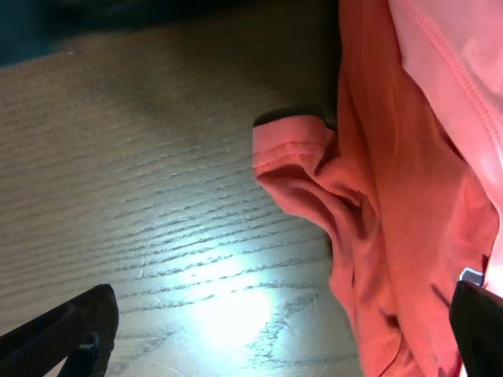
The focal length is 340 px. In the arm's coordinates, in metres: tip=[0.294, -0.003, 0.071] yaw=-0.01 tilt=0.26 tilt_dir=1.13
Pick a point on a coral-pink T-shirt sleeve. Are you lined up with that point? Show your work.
Coral-pink T-shirt sleeve: pixel (305, 172)
Where the gripper would land: (263, 222)
Gap right in the picture ≈ 0.020 m
Gap up in the picture ≈ 0.028 m
Picture right, in the arm's axes = (cos(yaw), sin(yaw)) = (cos(-0.01), sin(-0.01)) = (1.000, -0.010)
Picture up, in the arm's axes = (-sin(yaw), cos(yaw)) = (0.010, 1.000)
Move = gap right · picture right + gap up · picture up = 0.020 · (1.000, -0.010) + 0.028 · (0.010, 1.000) = (0.020, 0.028) m
Goal = tip + move = (0.294, -0.003) + (0.020, 0.028) = (0.314, 0.025) m
Distance to move = √(0.020² + 0.028²) = 0.034 m
Lined up (within 0.02 m)? 0.034 ≥ 0.02, so no
